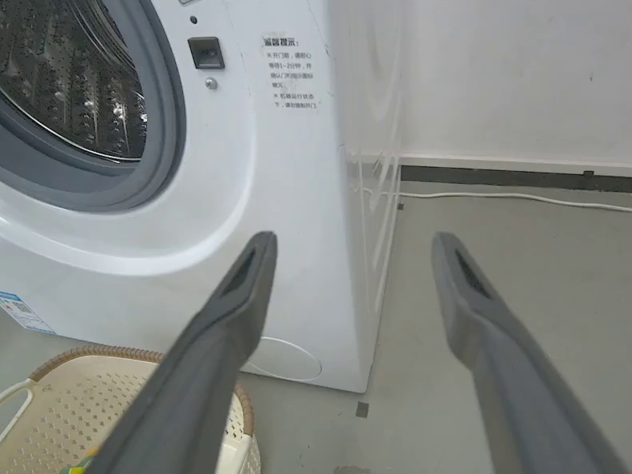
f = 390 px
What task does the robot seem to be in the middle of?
Doing laundry

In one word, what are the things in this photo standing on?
Floor

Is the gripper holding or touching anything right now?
No, its fingers are open with nothing between them.

Between the washing machine at (281, 177) and the basket at (65, 408), which is nearer the lens?
the washing machine

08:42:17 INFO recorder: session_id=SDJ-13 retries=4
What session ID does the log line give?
SDJ-13

